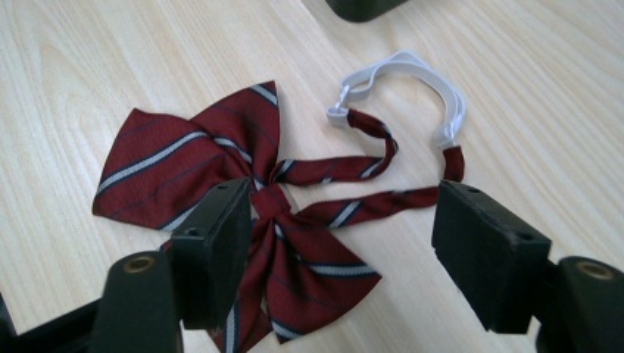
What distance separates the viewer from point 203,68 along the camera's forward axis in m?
0.186

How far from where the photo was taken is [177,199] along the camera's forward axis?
0.156 meters

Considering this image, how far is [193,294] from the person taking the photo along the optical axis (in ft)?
0.227

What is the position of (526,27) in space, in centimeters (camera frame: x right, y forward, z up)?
(13.6, 20.1, 9.5)

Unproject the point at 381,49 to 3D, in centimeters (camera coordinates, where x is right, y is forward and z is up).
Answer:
(4.3, 19.4, 7.7)

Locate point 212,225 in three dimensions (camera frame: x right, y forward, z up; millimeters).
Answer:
(-22, 71, -11)

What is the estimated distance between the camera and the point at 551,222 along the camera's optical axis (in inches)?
6.82

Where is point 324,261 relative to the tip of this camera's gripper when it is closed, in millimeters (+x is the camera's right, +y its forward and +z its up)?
(-3, 37, -33)

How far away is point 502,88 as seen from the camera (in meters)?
0.191

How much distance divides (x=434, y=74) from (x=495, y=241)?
0.135 m

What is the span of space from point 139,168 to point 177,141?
23mm

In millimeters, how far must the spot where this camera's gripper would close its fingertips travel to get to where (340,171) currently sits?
60

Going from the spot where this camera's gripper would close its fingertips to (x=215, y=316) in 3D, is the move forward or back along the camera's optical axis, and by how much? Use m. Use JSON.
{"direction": "back", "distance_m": 0.041}

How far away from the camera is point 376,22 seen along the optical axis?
7.80 inches

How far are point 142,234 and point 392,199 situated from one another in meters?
0.130

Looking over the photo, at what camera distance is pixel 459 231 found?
3.44 inches

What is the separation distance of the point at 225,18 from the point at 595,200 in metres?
0.238

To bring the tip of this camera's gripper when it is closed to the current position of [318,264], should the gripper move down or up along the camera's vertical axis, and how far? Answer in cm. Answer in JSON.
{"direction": "down", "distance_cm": 3.5}

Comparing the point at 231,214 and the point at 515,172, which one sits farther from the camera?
the point at 515,172

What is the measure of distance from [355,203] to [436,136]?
0.206 feet

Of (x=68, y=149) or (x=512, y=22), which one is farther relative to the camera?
(x=512, y=22)

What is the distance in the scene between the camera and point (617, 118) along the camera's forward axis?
0.189 meters

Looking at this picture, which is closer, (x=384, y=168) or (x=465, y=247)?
(x=465, y=247)

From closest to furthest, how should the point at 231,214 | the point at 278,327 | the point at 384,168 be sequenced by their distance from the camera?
the point at 231,214 → the point at 278,327 → the point at 384,168

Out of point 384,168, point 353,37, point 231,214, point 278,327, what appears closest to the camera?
point 231,214

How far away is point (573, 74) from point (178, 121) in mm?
234

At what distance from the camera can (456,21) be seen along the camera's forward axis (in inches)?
7.90
